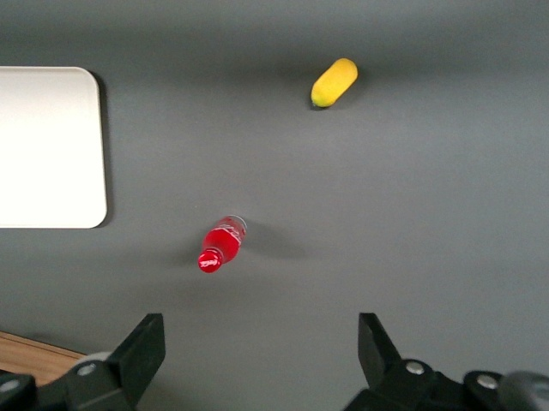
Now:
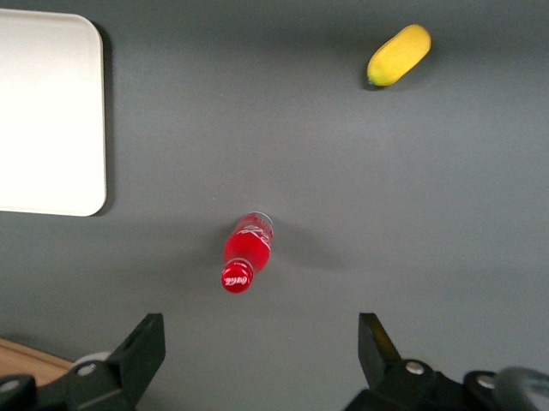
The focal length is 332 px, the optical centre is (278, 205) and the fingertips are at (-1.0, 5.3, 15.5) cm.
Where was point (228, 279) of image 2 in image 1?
[203, 262]
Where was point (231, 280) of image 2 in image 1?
[205, 262]
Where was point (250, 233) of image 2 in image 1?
[222, 229]
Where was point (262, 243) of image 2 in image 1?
[231, 237]
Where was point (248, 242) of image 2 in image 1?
[220, 237]
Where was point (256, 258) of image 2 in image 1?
[226, 248]
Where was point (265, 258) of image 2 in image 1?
[235, 248]
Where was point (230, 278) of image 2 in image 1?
[204, 261]
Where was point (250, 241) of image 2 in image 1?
[221, 235]
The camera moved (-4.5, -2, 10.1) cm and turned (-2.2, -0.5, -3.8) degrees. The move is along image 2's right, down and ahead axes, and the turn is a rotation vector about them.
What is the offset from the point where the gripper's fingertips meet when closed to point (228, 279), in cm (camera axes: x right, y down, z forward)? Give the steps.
Same point in image 1: (203, 262)
Lens distortion: small
Corrected for the turn = (203, 262) rotated by (2.2, 0.5, 3.8) degrees = (203, 244)
Shift in y = 244 - 279 = -35 px
Pixels from centre = 244 - 205 = 39 px
Depth = (focal length * move down - pixels from centre * move ahead) / shift = (332 * (-2) - 39 * 10.1) / (-35) = (-664 - 393.9) / (-35) = -1057.9 / (-35) = 30.2 cm
Right of the camera = (x - centre x) * depth / focal length = (228 - 278) * 30.2 / 332 = -4.5 cm
Down from the camera = (y - centre y) * depth / focal length = (279 - 205) * 30.2 / 332 = 6.7 cm
Offset = (right, down, depth) - fingertips = (-4.5, 6.7, 30.2) - (-1.0, 5.3, 15.5) = (-3.5, 1.4, 14.7) cm
Would closing now pinch that exact spot? no
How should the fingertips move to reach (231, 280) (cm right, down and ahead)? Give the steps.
Same point in image 1: (205, 262)
Lens distortion: small
Corrected for the turn = (205, 262) rotated by (2.2, 0.5, 3.8) degrees = (205, 244)
Shift in y = 244 - 280 = -36 px
Pixels from centre = 244 - 205 = 39 px
Depth = (focal length * move down - pixels from centre * move ahead) / shift = (332 * (-2) - 39 * 10.1) / (-36) = (-664 - 393.9) / (-36) = -1057.9 / (-36) = 29.4 cm
Right of the camera = (x - centre x) * depth / focal length = (231 - 278) * 29.4 / 332 = -4.2 cm
Down from the camera = (y - centre y) * depth / focal length = (280 - 205) * 29.4 / 332 = 6.6 cm
Offset = (right, down, depth) - fingertips = (-4.2, 6.6, 29.4) - (-1.0, 5.3, 15.5) = (-3.2, 1.3, 13.9) cm
Would closing now pinch that exact spot? no
